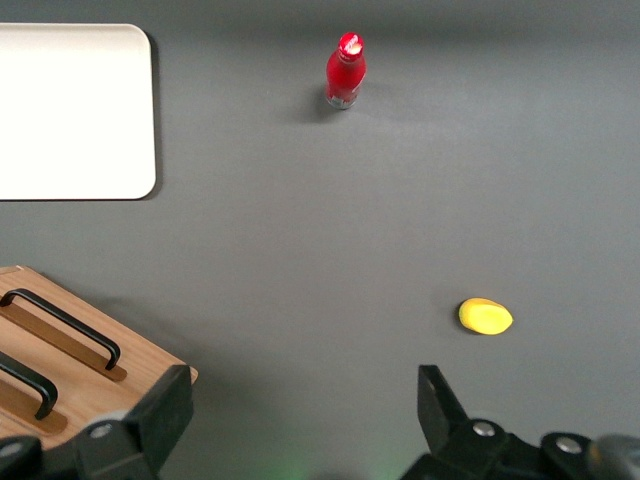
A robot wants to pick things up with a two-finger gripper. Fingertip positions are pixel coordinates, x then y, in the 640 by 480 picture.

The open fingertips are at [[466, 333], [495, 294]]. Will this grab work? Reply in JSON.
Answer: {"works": true}

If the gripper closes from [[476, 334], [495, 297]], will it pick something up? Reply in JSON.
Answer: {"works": true}

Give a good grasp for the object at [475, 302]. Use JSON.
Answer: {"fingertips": [[473, 334], [490, 294]]}

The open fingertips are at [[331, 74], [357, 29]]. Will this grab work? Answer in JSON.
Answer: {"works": true}

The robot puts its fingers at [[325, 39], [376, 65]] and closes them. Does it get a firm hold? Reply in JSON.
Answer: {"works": true}

